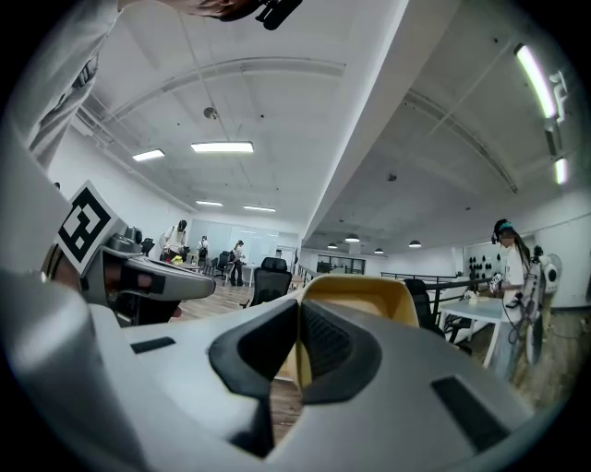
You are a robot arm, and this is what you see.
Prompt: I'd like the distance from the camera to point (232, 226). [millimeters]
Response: around 5490 millimeters

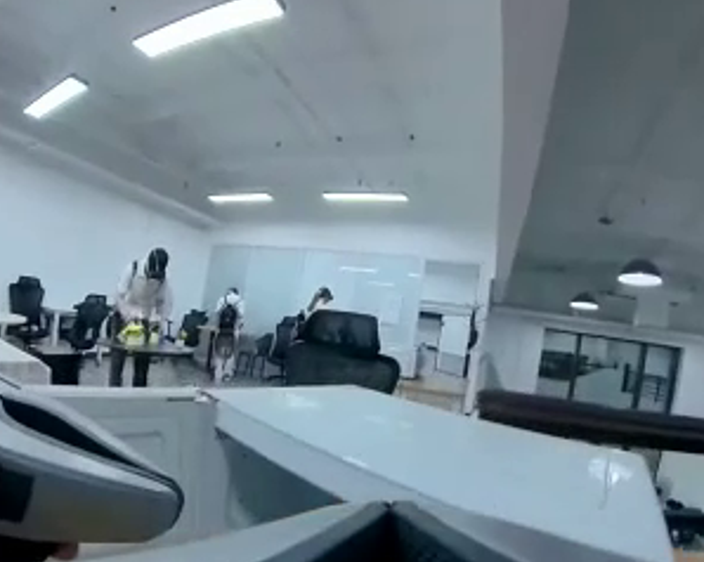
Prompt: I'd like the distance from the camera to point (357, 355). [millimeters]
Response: around 1464 millimeters

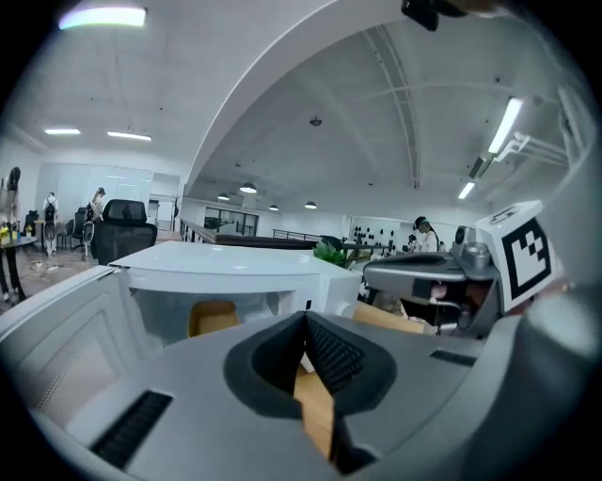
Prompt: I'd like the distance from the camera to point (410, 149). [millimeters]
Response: around 2340 millimeters

